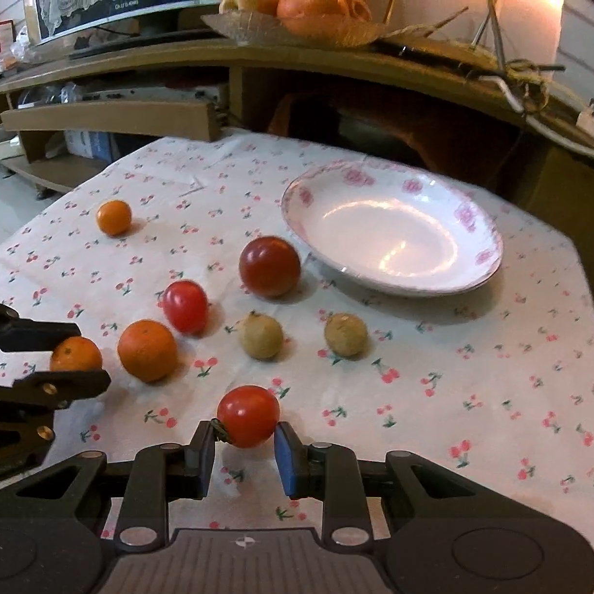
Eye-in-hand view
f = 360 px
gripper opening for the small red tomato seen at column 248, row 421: 2.4 cm.
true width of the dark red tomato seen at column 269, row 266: 4.1 cm.
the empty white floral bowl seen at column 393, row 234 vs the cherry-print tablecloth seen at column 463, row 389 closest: The cherry-print tablecloth.
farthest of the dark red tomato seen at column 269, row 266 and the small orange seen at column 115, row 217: The small orange.
